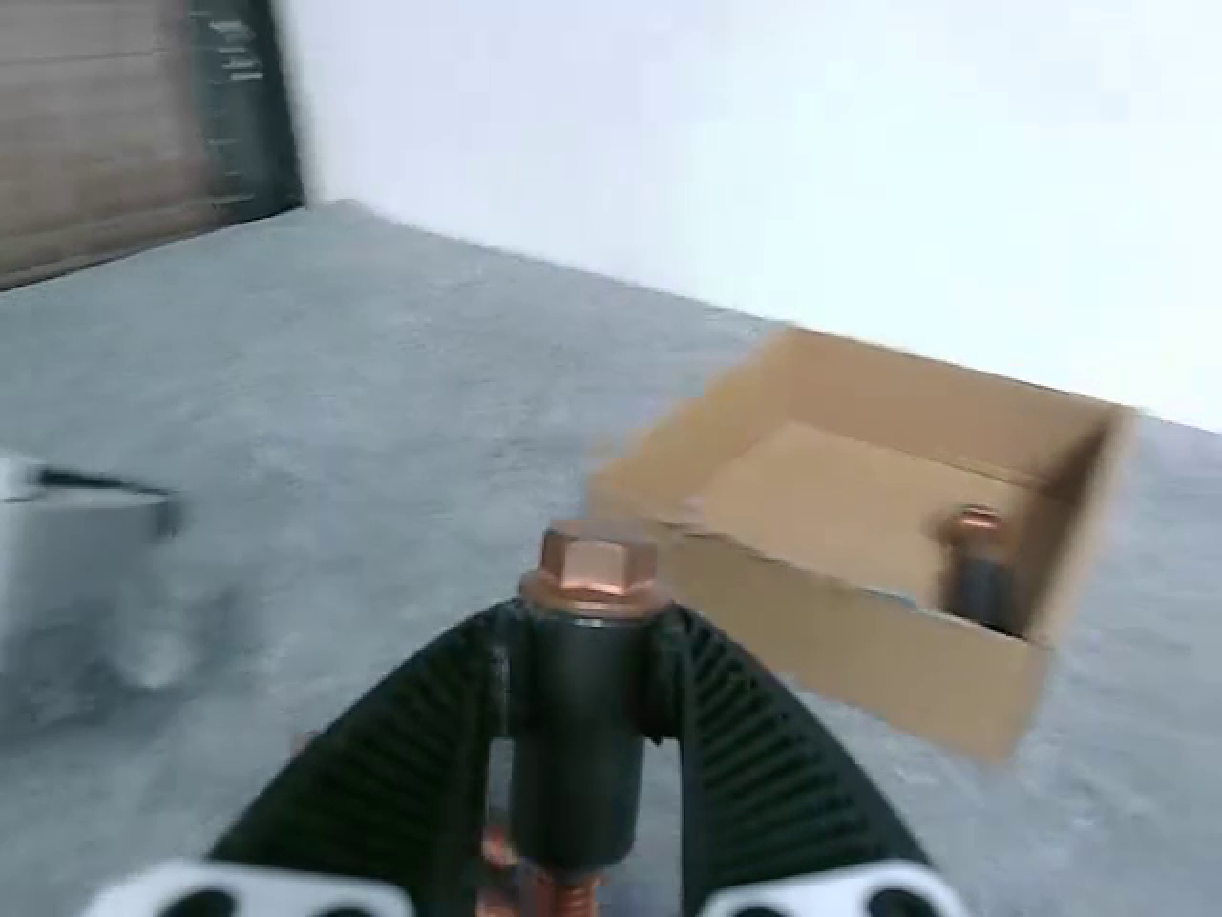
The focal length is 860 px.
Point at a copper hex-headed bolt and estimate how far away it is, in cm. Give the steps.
Location: (596, 572)
Endpoints: (537, 568), (655, 568)
Size in pixels = 655 − 537 = 118 px
Physical size ≈ 1.6 cm
Depth = focal length × physical size ÷ size in pixels = 860 × 1.6 ÷ 118 = 11.7 cm
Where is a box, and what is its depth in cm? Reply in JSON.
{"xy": [795, 491], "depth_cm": 36.5}
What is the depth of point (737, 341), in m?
0.496
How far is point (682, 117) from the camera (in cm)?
50.1
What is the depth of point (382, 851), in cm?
7.7
